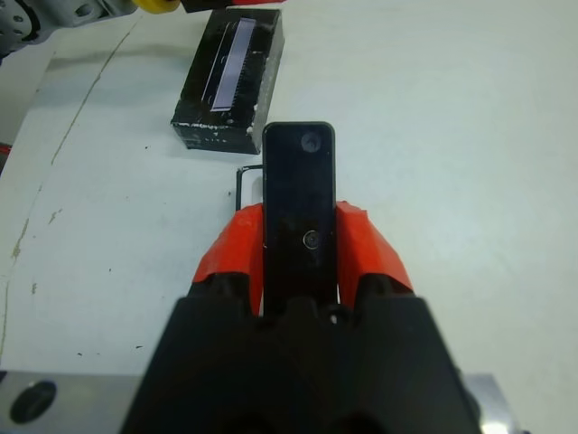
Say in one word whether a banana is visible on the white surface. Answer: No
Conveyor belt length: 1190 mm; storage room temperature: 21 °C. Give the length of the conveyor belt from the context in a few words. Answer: 1190 mm
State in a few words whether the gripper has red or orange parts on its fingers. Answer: Yes, it does
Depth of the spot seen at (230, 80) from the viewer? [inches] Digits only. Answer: 7.0
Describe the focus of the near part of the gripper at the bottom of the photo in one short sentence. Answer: The dark near part of the gripper is blurry.
